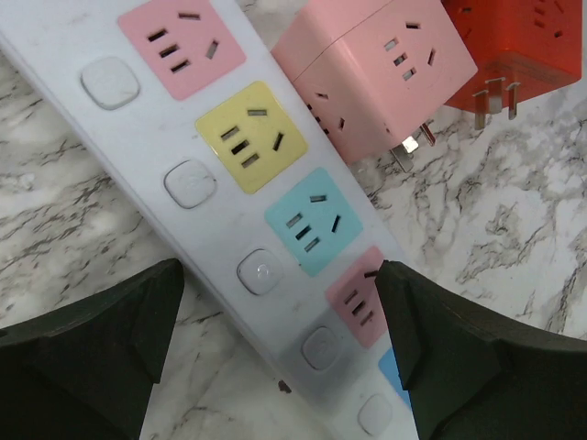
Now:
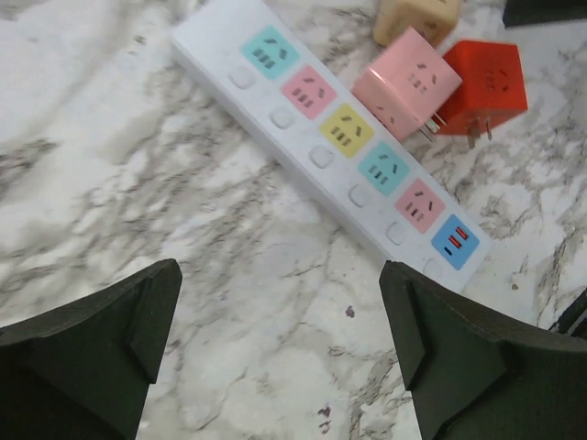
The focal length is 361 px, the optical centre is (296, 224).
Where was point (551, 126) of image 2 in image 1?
[576, 116]
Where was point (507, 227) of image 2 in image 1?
[516, 251]
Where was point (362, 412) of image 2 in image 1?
out of view
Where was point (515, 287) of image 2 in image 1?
hidden
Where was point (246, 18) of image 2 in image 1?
out of view
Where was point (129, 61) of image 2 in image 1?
out of view
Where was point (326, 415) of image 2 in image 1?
out of view
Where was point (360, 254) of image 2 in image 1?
hidden
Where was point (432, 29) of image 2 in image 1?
out of view
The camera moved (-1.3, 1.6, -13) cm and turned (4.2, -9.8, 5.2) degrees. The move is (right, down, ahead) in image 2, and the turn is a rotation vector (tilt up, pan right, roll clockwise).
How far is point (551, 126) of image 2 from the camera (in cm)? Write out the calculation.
In image 1: (576, 116)
Lens distortion: small
Corrected for the turn = (576, 116) rotated by (-4.2, 9.8, -5.2) degrees = (670, 98)
Disparity in x = 670 - 551 = 119 px
Pixels from centre = 670 - 296 = 374 px
Depth = (focal length * move right - pixels from centre * move ahead) / disparity = (361 * (-1.3) - 374 * (-13)) / 119 = (-469.3 - (-4862)) / 119 = 4392.7 / 119 = 36.9 cm
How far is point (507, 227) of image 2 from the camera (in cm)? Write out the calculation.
In image 1: (516, 251)
Lens distortion: small
Corrected for the turn = (516, 251) rotated by (-4.2, 9.8, -5.2) degrees = (617, 257)
Disparity in x = 617 - 507 = 110 px
Pixels from centre = 617 - 296 = 321 px
Depth = (focal length * move right - pixels from centre * move ahead) / disparity = (361 * (-1.3) - 321 * (-13)) / 110 = (-469.3 - (-4173)) / 110 = 3703.7 / 110 = 33.7 cm
